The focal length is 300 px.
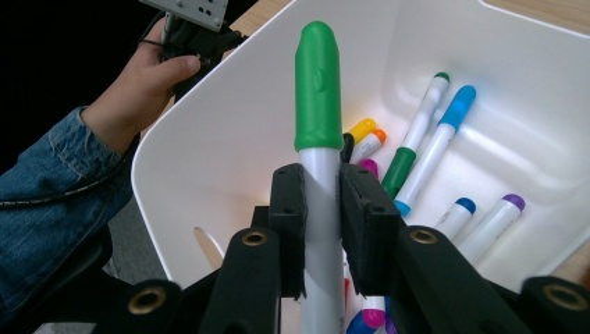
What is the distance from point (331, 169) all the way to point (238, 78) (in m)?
0.13

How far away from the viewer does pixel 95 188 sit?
1.070 ft

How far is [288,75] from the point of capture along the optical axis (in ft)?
0.73

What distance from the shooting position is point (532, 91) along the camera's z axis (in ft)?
0.72

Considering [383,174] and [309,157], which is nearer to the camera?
[309,157]

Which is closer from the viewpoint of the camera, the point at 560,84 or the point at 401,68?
the point at 560,84

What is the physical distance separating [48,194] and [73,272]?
9.7cm

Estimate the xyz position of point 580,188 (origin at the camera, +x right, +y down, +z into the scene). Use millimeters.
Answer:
(207, 16, 217)

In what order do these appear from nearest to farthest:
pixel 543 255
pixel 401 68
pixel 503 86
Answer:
pixel 543 255 → pixel 503 86 → pixel 401 68

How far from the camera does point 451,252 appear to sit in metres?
0.06

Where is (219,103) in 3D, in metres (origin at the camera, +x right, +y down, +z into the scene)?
(-0.050, -0.042, 0.202)

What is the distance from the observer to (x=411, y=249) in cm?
6.1

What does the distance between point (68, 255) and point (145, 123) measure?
171 mm

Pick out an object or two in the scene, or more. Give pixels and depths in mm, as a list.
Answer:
- green cap (317,105): 93 mm
- bin (230,132): 220 mm

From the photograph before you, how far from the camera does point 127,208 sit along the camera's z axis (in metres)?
1.21

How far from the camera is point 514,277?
200mm

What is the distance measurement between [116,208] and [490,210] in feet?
1.25

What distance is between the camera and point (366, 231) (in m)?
0.07
